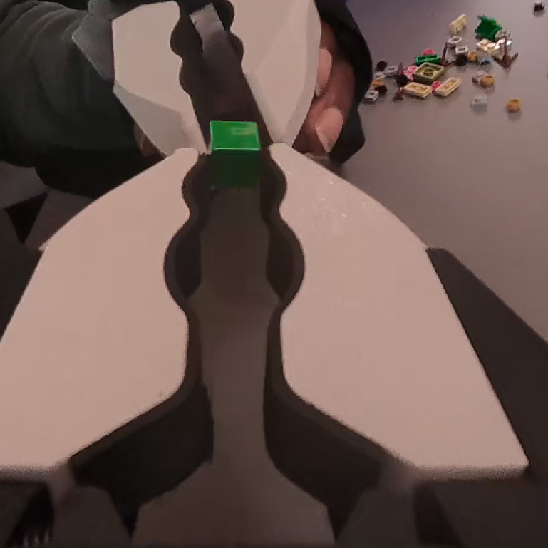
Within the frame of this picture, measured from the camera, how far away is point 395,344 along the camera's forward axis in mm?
82

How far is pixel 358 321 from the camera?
0.277ft

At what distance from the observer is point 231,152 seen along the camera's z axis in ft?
0.439

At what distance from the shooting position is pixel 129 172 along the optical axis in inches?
14.64

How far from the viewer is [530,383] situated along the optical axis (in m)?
0.078

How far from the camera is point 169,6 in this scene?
18.7 centimetres

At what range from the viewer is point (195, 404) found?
2.97 inches

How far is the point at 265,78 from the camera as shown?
0.487 feet
